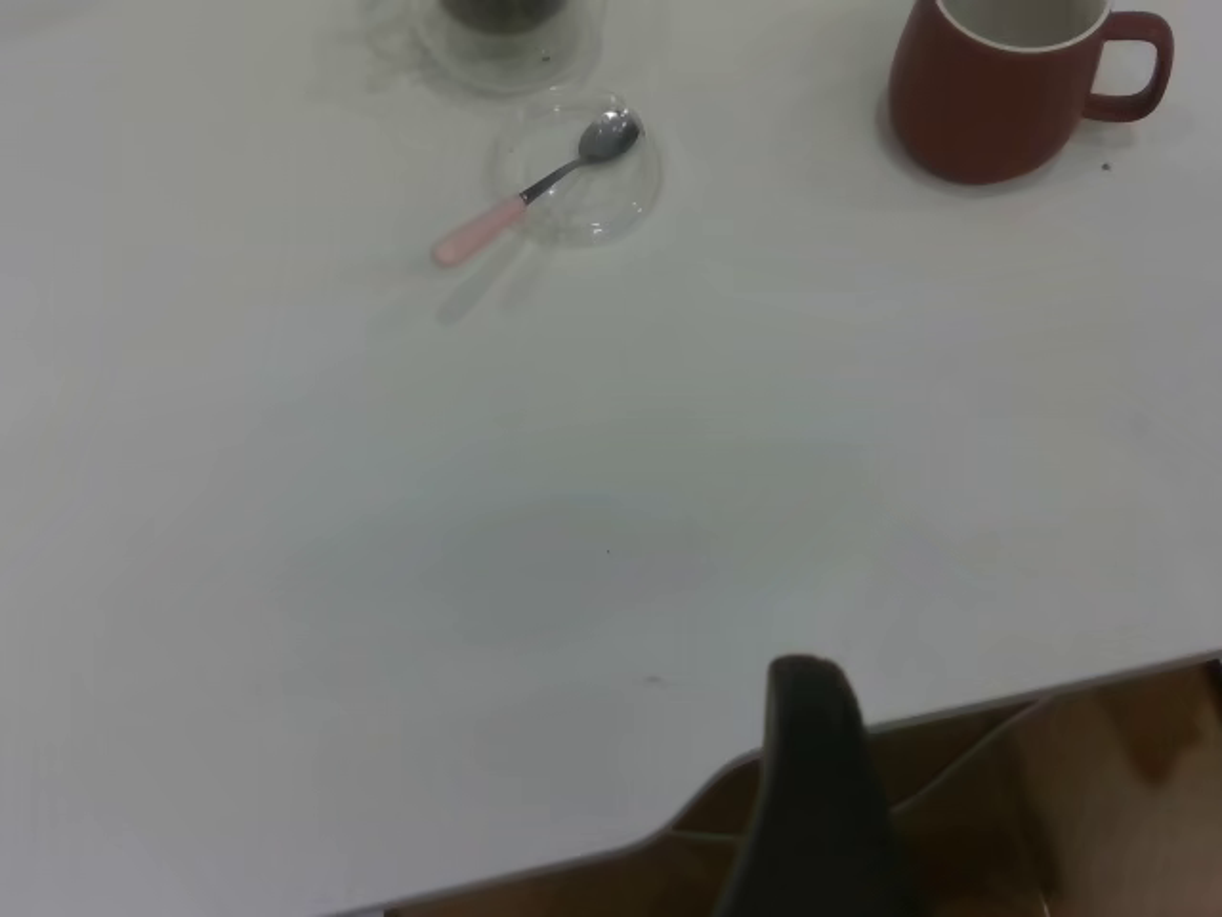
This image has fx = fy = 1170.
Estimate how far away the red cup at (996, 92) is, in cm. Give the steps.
Real size ~ 13.0 cm
Endpoints: (888, 92), (1163, 92)
Size in the image = 1163 - 888 = 275 px
Distance = focal length * real size / size in the image = 1170 * 13.0 / 275 = 55.3 cm
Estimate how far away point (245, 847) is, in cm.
45.6
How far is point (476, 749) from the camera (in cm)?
47.0
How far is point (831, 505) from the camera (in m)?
0.51
